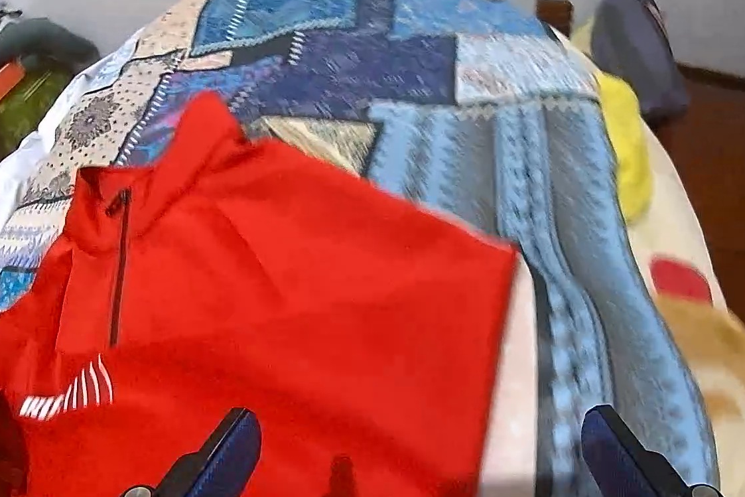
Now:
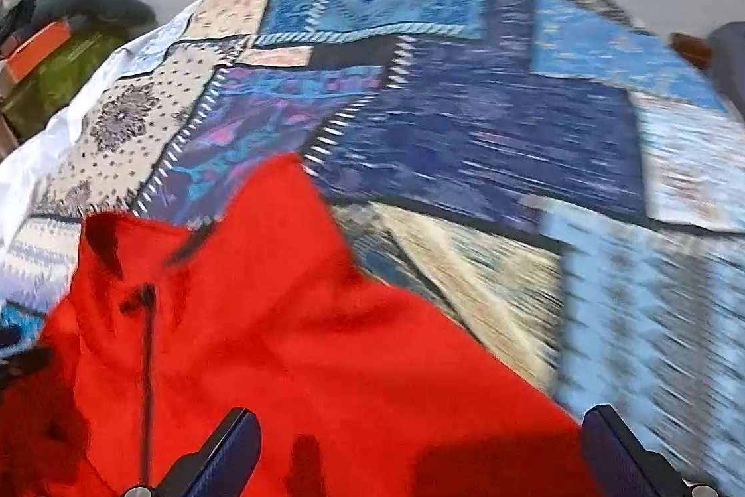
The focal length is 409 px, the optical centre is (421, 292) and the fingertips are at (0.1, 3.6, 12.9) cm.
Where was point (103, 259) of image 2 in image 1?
[92, 189]
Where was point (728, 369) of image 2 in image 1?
[512, 172]
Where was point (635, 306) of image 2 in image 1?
[431, 144]
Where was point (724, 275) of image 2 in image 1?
[508, 121]
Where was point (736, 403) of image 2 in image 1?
[525, 191]
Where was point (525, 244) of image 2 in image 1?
[353, 123]
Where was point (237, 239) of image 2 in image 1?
[181, 144]
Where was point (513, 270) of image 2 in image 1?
[342, 135]
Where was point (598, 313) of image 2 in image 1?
[399, 149]
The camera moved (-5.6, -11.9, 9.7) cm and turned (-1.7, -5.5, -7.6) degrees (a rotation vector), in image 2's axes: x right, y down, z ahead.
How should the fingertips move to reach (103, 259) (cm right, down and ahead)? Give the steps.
Match in image 1: (92, 189)
Lens distortion: too large to triangulate
Depth ≈ 20.0 cm
Right of the camera ≈ -20.0 cm
Down from the camera ≈ -2.1 cm
From the fingertips = (right, down, depth) - fingertips = (-20.0, -2.1, 20.0) - (0.1, 3.6, 12.9) = (-20.1, -5.7, 7.1) cm
If I closed now, would that point be between the fingertips? no
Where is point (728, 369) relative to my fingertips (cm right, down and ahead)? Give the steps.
Match in image 1: (512, 172)
Lens distortion: too large to triangulate
Depth ≈ 16.1 cm
Right of the camera ≈ 15.6 cm
Down from the camera ≈ 3.9 cm
From the fingertips = (right, down, depth) - fingertips = (15.6, 3.9, 16.1) - (0.1, 3.6, 12.9) = (15.5, 0.3, 3.2) cm
If I closed now, would that point be between the fingertips? no
